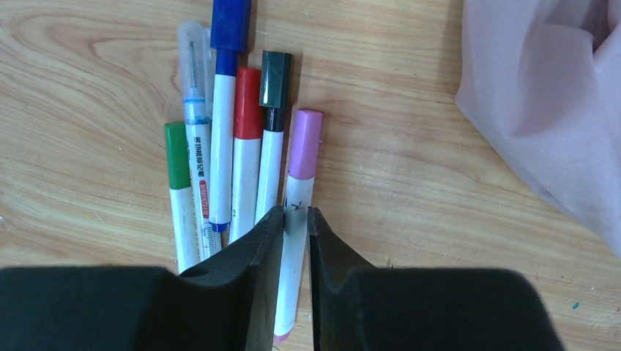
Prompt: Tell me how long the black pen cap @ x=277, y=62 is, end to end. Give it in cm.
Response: 2.3 centimetres

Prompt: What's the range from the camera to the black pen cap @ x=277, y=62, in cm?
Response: 13.0 centimetres

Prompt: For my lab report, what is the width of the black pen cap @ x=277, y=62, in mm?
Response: 12 millimetres

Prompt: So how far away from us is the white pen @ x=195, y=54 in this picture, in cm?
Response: 13.5 centimetres

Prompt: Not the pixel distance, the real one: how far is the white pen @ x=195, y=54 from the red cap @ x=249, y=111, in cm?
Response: 3.4 centimetres

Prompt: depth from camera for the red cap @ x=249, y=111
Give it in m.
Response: 0.138 metres

